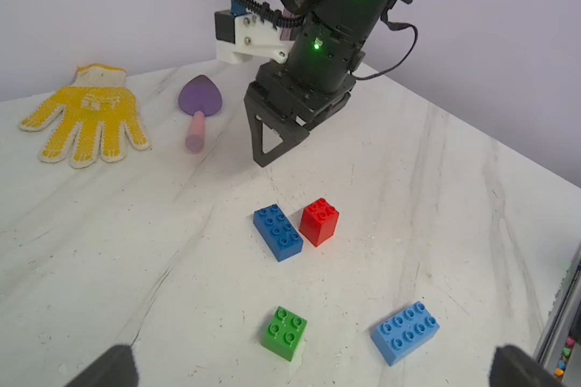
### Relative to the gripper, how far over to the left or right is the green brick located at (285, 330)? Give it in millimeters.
Roughly 32 millimeters to the left for the green brick located at (285, 330).

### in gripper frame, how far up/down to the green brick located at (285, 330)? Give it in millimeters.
The TCP, moving up or down in gripper coordinates to center on the green brick located at (285, 330), needs to go 199 millimeters down.

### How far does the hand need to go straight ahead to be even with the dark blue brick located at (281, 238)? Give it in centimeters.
The dark blue brick located at (281, 238) is 27.5 centimeters ahead.

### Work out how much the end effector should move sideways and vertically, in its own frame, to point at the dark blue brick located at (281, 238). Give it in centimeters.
To line the gripper up with the dark blue brick located at (281, 238) in its own frame, it should move 4.4 centimeters to the left and 17.7 centimeters down.

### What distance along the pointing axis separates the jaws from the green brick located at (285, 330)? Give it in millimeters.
Still 174 millimeters.

